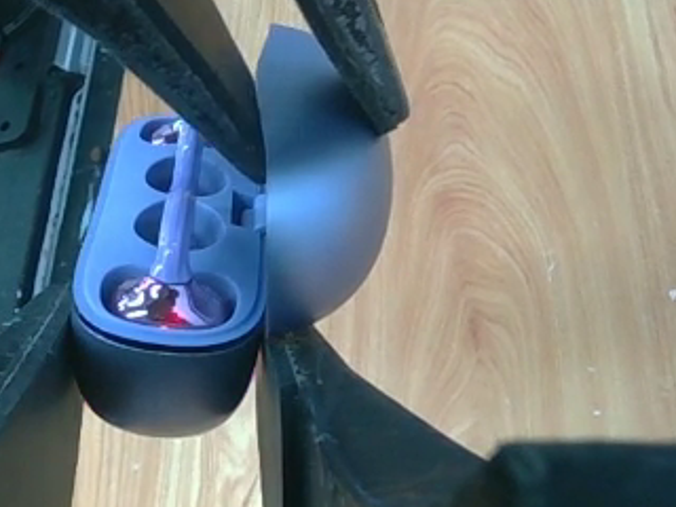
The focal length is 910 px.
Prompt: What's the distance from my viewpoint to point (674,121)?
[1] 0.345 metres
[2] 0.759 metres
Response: 1

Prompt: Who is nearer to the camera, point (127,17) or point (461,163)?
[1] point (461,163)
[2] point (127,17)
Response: 2

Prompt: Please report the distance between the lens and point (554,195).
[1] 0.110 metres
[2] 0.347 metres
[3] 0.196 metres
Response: 2

